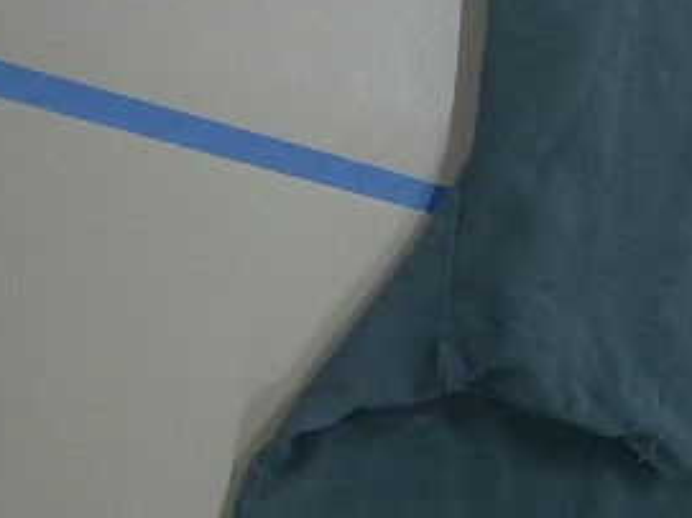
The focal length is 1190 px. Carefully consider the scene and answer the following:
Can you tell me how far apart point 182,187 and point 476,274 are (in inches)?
3.83

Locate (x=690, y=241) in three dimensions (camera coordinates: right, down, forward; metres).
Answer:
(0.122, -0.006, 0.420)

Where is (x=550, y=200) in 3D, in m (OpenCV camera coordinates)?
(0.068, -0.019, 0.394)

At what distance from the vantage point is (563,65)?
40.1 centimetres

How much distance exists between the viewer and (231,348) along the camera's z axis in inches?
13.64

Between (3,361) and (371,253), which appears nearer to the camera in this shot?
(3,361)

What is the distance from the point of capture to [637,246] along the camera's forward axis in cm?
40.9

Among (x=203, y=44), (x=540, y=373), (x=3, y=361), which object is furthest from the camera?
(x=540, y=373)

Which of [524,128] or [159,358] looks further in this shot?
[524,128]

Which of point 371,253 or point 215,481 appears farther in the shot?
point 371,253

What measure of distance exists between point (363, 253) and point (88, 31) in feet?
0.34

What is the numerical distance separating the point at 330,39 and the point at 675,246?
0.14m

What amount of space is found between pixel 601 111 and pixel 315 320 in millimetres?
129

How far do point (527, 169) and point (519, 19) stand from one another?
50 mm

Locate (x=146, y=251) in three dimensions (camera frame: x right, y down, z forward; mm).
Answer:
(-56, -2, 339)

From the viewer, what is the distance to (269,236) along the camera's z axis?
14.00 inches

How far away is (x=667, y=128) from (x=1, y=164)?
229 mm

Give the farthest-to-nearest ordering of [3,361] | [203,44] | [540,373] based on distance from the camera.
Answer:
1. [540,373]
2. [203,44]
3. [3,361]

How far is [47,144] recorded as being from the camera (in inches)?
13.04

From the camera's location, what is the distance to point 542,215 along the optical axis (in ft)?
1.28

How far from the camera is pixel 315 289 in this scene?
1.180 feet

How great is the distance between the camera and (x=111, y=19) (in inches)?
13.50

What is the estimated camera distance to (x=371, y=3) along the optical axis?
379mm
